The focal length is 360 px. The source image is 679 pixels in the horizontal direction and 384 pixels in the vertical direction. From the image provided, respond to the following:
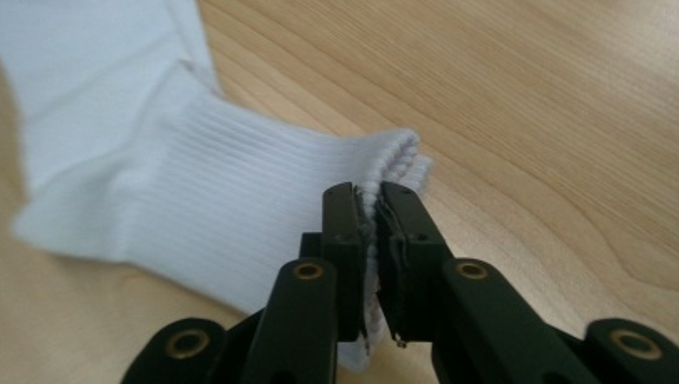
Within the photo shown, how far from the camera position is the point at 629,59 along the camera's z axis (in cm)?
16.4

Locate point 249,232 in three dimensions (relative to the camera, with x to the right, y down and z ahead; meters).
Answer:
(-0.034, 0.015, 0.135)

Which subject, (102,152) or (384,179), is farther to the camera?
(102,152)

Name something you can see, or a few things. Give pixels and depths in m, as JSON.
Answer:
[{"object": "ribbed cuff", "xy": [256, 199], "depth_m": 0.141}]

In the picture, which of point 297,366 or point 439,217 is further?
point 439,217

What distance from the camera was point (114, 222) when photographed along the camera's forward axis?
14.3cm

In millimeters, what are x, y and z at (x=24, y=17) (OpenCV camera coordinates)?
(-172, -95, 194)

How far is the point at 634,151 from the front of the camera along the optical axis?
149 millimetres

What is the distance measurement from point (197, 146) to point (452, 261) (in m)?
0.12

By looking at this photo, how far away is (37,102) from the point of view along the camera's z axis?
0.18m

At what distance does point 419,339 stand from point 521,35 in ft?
0.52

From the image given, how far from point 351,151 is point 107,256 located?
0.10 metres

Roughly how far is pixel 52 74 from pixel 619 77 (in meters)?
0.27

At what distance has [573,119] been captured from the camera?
0.510 feet

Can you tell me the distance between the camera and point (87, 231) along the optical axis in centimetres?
14.3

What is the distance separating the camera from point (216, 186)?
147 millimetres

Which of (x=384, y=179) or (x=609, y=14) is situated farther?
(x=609, y=14)

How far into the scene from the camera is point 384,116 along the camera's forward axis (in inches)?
6.38
